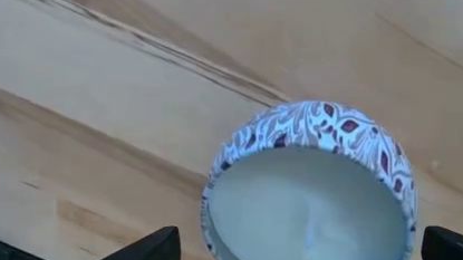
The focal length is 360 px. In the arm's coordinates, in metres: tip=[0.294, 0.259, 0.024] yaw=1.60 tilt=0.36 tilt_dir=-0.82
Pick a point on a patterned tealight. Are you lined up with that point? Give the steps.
Patterned tealight: at (308, 233)
Where the gripper would land: (310, 238)
Offset right in the image: about 0.000 m
Offset up in the image: about 0.001 m
Image right, in the arm's axes = (cos(yaw), sin(yaw)) = (cos(1.60), sin(1.60)) = (-0.029, 1.000)
Image up, in the arm's axes = (-sin(yaw), cos(yaw)) = (-1.000, -0.029)
Move = offset right * image right + offset up * image up = 0.000 * (-0.029, 1.000) + 0.001 * (-1.000, -0.029) = (-0.001, 0.000) m
Target = tip + move = (0.294, 0.259) + (-0.001, 0.000) = (0.293, 0.259) m
Length of the move = sqrt((-0.001)^2 + 0.000^2) = 0.001 m
Lined up (within 0.02 m)? 0.001 < 0.02, so yes
